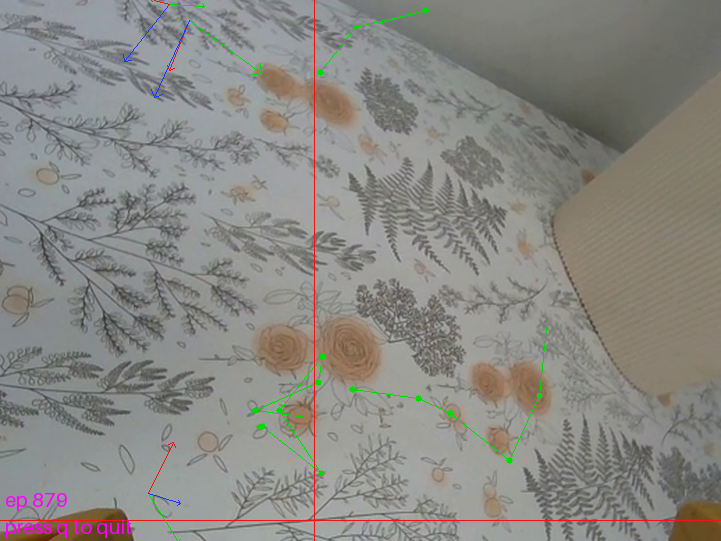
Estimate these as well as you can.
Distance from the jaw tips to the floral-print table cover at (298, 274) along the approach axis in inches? Looks like 9.2 inches.
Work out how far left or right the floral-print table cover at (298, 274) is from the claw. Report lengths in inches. Roughly 2.3 inches to the left for the floral-print table cover at (298, 274).
